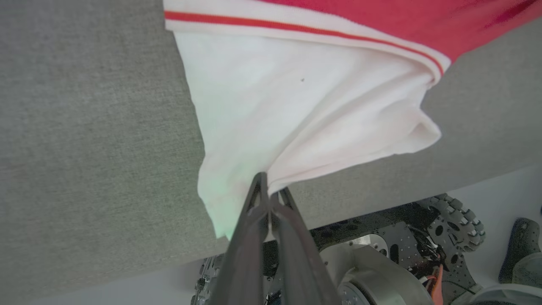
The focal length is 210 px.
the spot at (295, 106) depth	131 millimetres
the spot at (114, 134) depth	126 millimetres
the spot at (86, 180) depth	129 millimetres
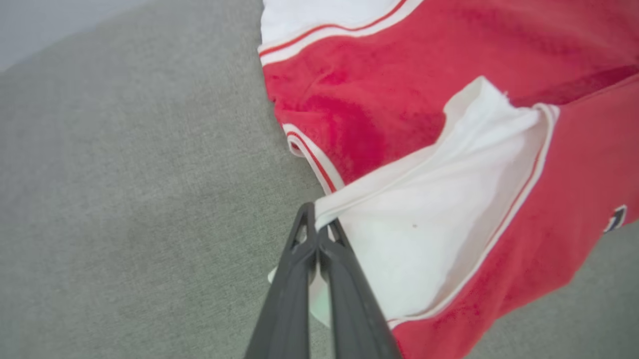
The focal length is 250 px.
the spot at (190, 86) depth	221 millimetres
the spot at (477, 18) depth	201 millimetres
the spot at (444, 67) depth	196 millimetres
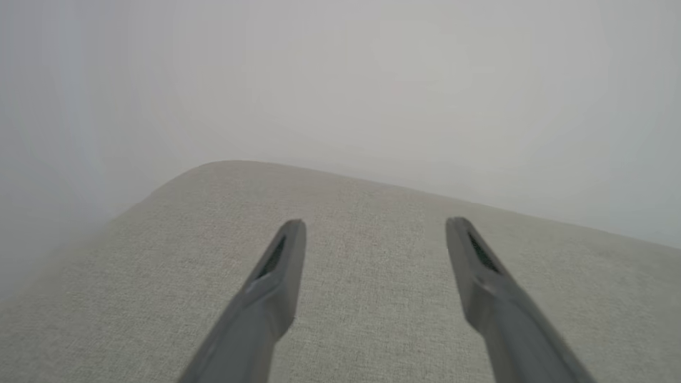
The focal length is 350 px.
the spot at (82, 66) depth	679 millimetres
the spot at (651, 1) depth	466 millimetres
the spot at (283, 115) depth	661 millimetres
